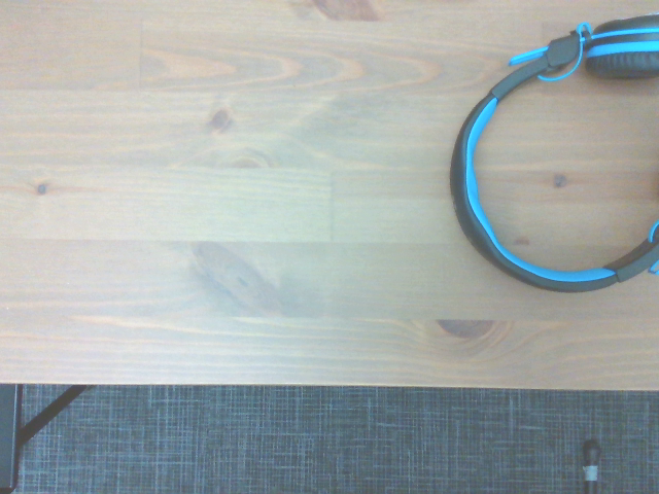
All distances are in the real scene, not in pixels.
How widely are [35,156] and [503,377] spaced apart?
310 mm

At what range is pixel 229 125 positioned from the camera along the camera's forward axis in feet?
1.248

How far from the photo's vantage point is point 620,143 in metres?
0.380

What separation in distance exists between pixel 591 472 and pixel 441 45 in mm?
910

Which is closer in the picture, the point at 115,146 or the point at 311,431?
the point at 115,146

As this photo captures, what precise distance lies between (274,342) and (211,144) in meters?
0.126

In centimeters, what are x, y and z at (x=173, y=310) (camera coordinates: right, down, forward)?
(-9.3, 3.7, 37.4)

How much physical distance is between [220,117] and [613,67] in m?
0.226

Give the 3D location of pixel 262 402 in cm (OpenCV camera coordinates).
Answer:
(-11.2, 25.9, 104.6)

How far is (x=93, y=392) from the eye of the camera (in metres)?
1.050

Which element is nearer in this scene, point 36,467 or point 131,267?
point 131,267

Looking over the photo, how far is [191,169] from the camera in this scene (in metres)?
0.379

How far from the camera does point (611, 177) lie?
1.245ft

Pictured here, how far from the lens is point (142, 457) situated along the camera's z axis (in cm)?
104.0

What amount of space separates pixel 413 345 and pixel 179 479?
794 mm

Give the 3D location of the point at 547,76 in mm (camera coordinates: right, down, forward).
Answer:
(132, -104, 380)

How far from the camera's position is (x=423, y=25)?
0.383 metres

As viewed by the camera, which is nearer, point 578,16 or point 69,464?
point 578,16

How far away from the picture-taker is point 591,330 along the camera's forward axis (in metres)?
0.375

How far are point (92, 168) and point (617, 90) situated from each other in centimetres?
32.1

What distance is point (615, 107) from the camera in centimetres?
38.1
